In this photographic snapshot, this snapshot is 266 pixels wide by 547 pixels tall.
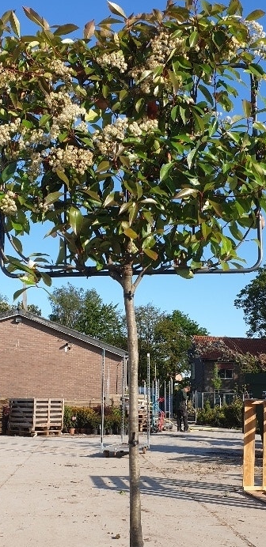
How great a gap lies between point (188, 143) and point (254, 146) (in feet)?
1.16

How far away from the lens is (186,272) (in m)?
3.67

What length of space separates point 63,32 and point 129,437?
216cm

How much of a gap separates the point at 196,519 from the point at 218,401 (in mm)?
37845

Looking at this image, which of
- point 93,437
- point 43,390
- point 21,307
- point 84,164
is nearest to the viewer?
point 84,164

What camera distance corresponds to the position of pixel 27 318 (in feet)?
95.6

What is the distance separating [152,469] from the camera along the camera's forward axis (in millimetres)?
12501

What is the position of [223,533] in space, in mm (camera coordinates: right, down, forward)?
(989, 2842, 6927)

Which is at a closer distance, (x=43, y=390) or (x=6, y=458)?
(x=6, y=458)

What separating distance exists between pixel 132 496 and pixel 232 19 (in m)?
2.55

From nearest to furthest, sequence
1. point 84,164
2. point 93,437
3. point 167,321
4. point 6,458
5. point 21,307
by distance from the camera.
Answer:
1. point 84,164
2. point 6,458
3. point 93,437
4. point 21,307
5. point 167,321

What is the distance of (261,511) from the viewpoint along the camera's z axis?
27.3ft

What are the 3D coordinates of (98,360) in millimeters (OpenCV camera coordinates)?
(-1537, 3870, 28837)

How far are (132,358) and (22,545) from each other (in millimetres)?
3699

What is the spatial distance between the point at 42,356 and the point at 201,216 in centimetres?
2597

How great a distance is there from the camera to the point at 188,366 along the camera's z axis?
5464 centimetres

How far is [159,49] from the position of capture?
3.41 m

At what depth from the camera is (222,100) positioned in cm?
375

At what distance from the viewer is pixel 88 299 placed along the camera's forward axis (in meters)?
64.8

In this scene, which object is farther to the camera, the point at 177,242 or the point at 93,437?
the point at 93,437

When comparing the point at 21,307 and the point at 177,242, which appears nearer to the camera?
the point at 177,242

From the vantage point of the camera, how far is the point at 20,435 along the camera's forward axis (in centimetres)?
2253

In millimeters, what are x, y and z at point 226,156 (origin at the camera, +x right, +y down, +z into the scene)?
(486, -603, 3419)
